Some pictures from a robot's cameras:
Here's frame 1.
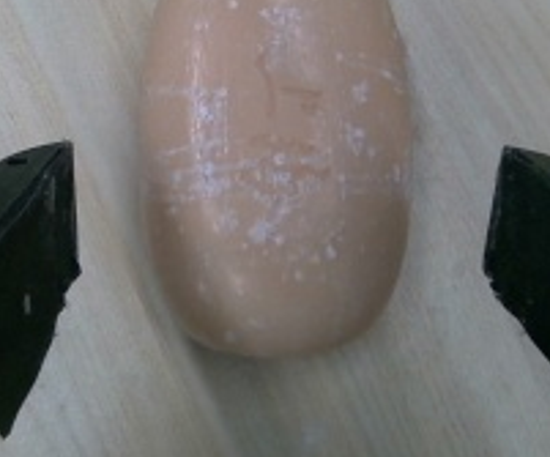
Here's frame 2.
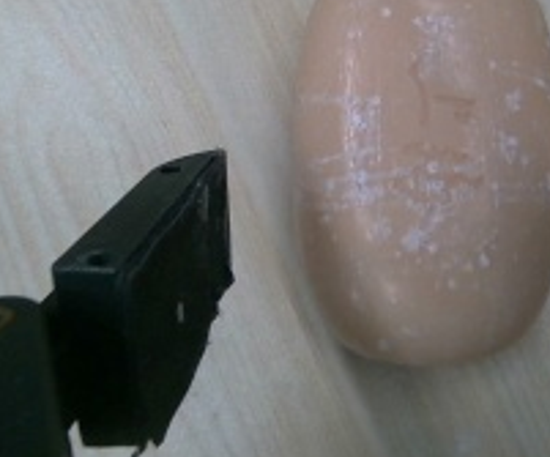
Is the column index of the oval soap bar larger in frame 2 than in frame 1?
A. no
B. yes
B. yes
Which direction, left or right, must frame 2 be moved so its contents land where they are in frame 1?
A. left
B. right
A. left
